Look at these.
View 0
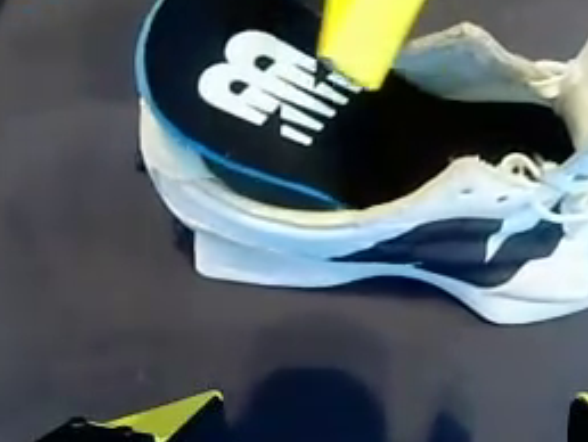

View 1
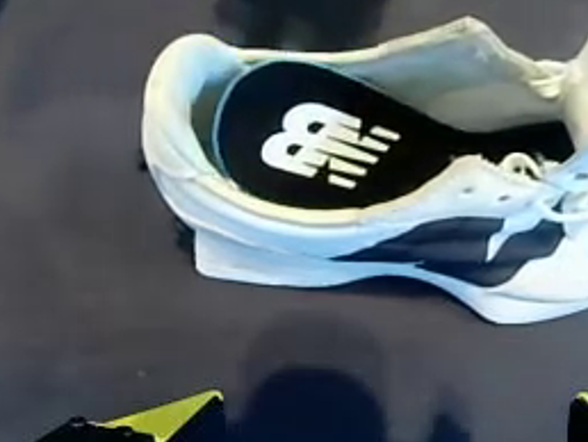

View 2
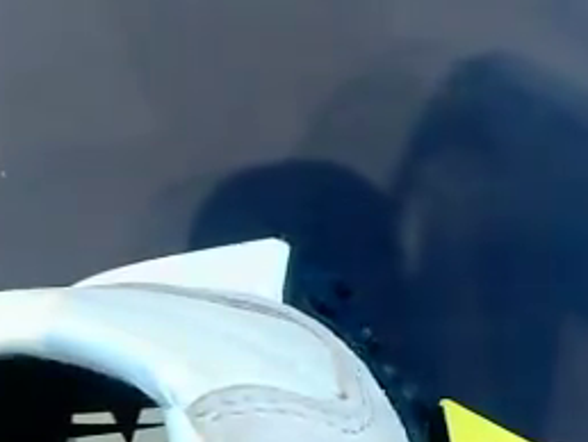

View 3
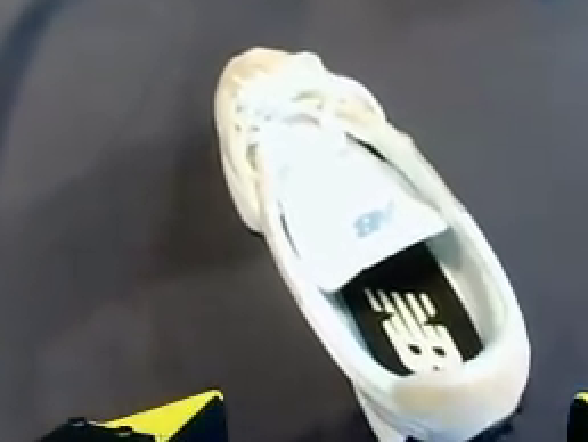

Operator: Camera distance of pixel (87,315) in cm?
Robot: I'd estimate 33 cm.
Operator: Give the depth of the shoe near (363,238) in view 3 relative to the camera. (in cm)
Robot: 21 cm.
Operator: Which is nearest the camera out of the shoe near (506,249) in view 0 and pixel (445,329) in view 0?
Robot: The shoe near (506,249) in view 0, it seems.
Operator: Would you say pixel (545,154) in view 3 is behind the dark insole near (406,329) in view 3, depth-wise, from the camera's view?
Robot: yes
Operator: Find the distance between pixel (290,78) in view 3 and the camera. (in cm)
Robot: Somewhere near 27 cm.
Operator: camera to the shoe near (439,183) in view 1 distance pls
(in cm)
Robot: Maybe 14 cm.
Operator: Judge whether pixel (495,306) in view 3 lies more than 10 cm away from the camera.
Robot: yes
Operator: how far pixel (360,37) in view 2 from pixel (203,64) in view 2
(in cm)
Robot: Approximately 6 cm.
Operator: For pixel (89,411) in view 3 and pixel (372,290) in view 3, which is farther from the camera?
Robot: That's pixel (89,411) in view 3.
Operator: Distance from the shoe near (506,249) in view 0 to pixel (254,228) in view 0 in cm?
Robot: It comes to 10 cm.
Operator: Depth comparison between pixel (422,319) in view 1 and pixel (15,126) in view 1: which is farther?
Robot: It would be pixel (15,126) in view 1.
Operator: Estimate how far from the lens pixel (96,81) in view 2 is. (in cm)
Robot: Depth: 16 cm.
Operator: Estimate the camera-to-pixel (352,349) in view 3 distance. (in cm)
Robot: Maybe 19 cm.
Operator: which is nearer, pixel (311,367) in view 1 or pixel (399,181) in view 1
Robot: Pixel (399,181) in view 1 is the nearer one.
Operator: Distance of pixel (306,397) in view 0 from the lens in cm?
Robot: It's 23 cm away.
